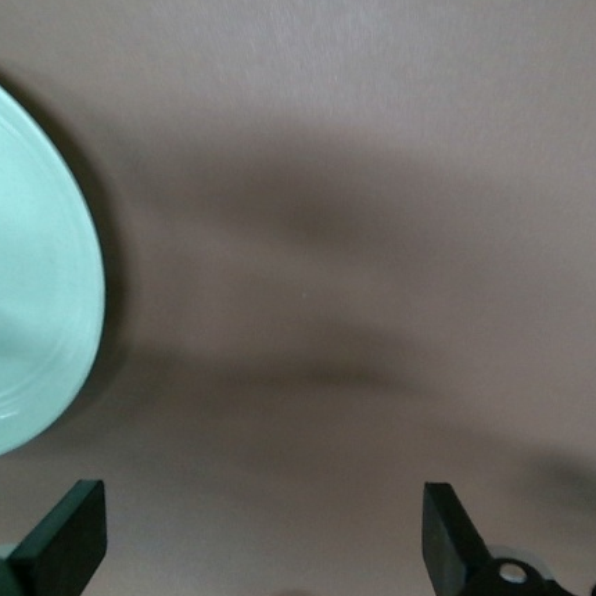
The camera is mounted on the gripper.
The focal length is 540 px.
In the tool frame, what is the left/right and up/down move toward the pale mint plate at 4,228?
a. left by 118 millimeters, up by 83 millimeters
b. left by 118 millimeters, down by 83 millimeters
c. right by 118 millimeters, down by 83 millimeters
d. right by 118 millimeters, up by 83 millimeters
a.
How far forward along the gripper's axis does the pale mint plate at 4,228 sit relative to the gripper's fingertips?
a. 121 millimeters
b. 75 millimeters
b.
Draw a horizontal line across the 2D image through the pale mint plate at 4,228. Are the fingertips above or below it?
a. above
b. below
b.
